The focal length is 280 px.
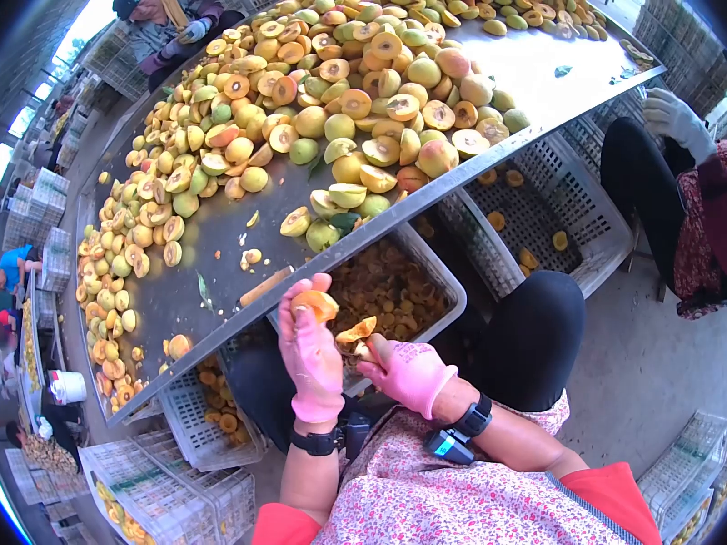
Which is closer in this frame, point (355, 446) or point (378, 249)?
point (355, 446)

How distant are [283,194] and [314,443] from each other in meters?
0.426

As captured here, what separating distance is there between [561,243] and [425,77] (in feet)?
2.011

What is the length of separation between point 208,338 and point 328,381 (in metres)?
0.256

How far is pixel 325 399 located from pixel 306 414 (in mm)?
30

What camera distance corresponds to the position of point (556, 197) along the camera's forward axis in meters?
0.669

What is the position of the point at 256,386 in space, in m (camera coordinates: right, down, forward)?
(-0.179, 0.187, 0.413)

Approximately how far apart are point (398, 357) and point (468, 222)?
44.4cm

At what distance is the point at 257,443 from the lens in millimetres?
547

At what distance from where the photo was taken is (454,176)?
38.0 centimetres

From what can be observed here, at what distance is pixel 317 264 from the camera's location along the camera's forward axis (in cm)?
40.1

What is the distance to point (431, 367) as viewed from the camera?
1.103 ft

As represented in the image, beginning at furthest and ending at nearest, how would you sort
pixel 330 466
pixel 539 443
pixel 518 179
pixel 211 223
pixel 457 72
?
pixel 518 179 > pixel 211 223 > pixel 457 72 > pixel 330 466 > pixel 539 443

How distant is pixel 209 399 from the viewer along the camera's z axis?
81.5 centimetres

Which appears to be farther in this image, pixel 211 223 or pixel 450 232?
pixel 450 232

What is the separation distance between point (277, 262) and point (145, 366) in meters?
0.475

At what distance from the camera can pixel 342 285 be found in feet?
2.652

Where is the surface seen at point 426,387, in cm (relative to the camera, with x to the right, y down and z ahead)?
(7.7, 14.1, 31.7)

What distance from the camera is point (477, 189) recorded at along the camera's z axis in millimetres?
795

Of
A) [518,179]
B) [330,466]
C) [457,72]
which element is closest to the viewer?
[330,466]

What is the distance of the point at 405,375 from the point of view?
332mm

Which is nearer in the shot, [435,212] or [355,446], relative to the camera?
[355,446]

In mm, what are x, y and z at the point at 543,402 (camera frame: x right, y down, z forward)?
(261, 186, 312)
